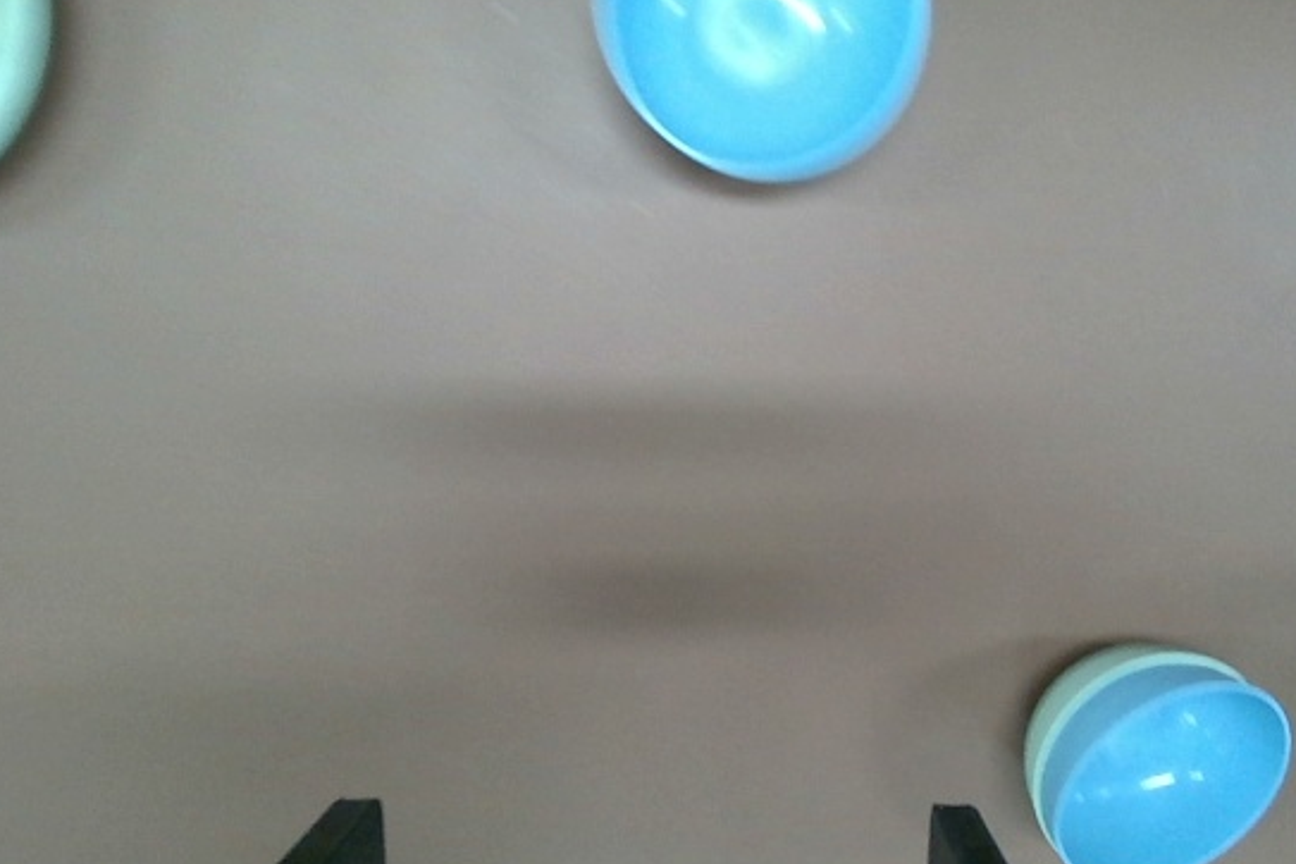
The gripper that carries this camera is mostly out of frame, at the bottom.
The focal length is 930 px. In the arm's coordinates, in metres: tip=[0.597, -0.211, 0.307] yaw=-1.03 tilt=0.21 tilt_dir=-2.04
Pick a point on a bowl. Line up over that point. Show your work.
Bowl: pixel (762, 17)
Going straight down, the gripper lands at: (627, 442)
Offset right in the image ~ 0.070 m
Offset up in the image ~ 0.195 m
Image right, in the arm's axes = (cos(yaw), sin(yaw)) = (cos(-1.03), sin(-1.03)) = (0.515, -0.857)
Image up, in the arm's axes = (-sin(yaw), cos(yaw)) = (0.857, 0.515)
Move = offset right * image right + offset up * image up = 0.070 * (0.515, -0.857) + 0.195 * (0.857, 0.515) = (0.203, 0.040) m
New position = tip + move = (0.597, -0.211) + (0.203, 0.040) = (0.800, -0.171) m
Distance to move = sqrt(0.203**2 + 0.040**2) = 0.207 m
Lined up before moving (within 0.02 m)? 0.207 >= 0.02, so no
